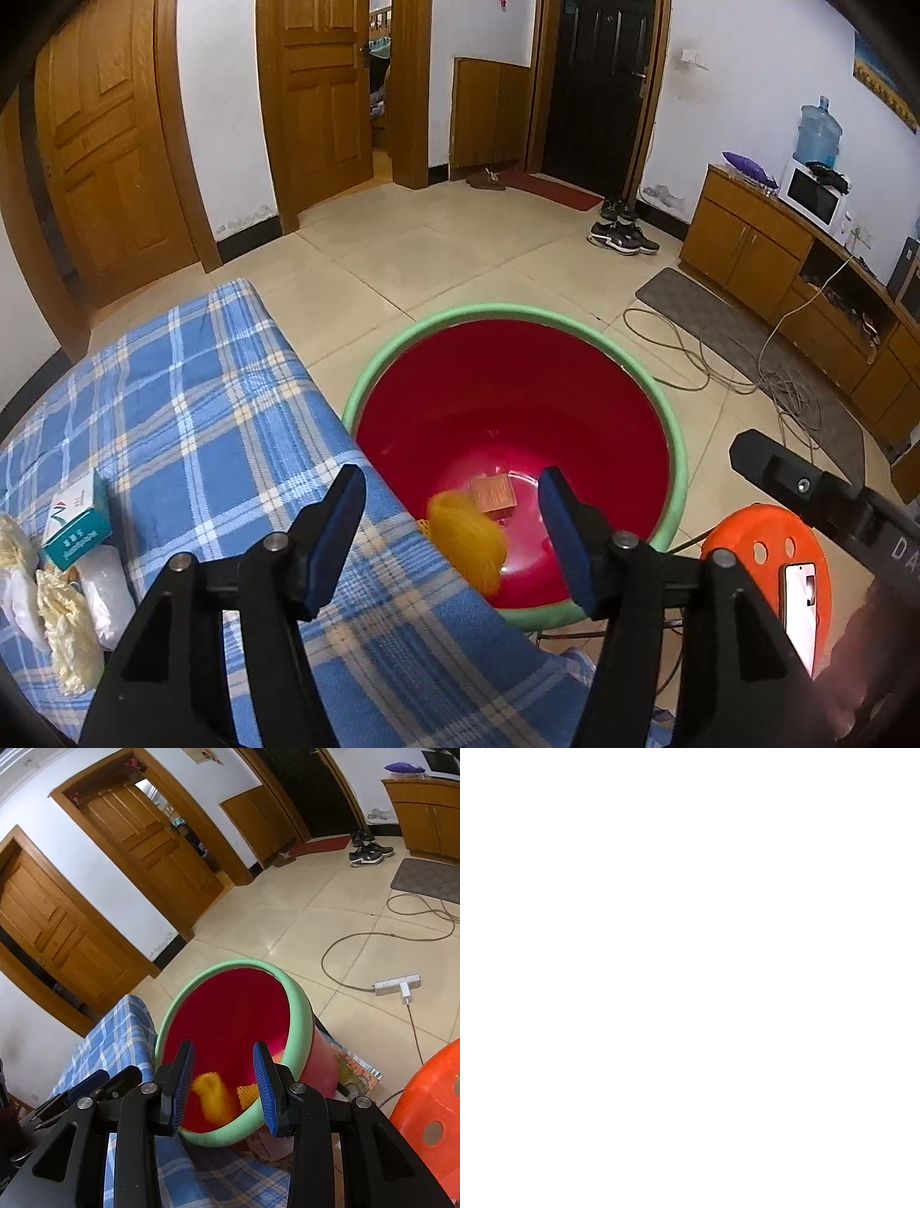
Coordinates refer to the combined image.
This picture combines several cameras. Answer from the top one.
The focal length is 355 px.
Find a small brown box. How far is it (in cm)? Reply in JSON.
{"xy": [492, 494], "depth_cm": 40.3}
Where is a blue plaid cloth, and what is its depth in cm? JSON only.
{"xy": [202, 403], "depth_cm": 20.5}
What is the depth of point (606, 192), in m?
2.112
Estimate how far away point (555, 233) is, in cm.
162.2
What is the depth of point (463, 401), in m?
0.350
